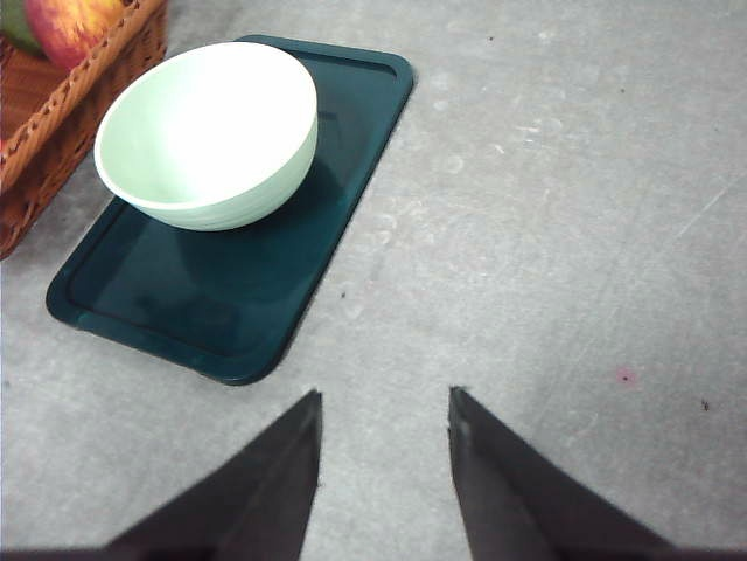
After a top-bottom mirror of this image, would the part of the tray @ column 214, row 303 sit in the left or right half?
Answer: left
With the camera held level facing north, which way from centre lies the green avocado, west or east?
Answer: west
